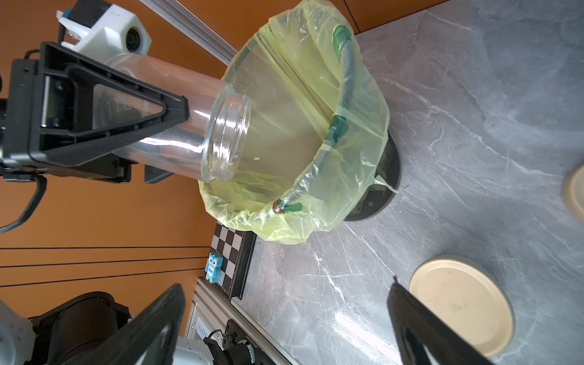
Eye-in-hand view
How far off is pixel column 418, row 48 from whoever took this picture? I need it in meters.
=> 0.397 m.
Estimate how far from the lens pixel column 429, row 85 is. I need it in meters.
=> 0.370 m.
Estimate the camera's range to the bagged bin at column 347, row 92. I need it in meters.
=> 0.161 m.
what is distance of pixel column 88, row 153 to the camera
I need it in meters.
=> 0.132 m.
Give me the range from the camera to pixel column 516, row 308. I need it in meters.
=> 0.253 m.
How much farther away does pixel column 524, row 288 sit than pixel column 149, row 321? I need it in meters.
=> 0.179 m.
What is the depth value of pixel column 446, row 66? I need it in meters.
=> 0.358 m.
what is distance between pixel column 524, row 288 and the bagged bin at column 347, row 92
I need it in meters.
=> 0.322 m.
